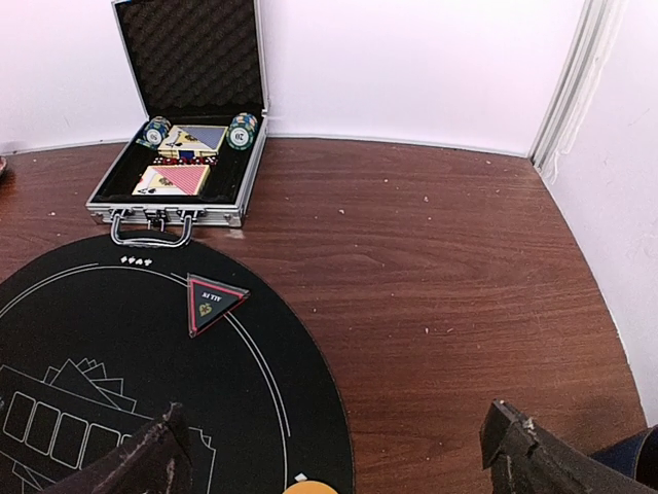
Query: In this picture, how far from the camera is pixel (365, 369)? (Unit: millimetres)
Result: 284 mm
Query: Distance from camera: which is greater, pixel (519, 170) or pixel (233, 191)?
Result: Pixel (519, 170)
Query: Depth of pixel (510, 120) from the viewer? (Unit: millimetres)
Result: 507 mm
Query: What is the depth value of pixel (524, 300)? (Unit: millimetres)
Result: 337 mm
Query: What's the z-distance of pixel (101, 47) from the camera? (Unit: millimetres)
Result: 400 mm
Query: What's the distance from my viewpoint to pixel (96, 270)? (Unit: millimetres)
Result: 330 mm
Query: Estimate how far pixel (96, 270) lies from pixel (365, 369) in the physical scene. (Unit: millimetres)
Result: 308 mm
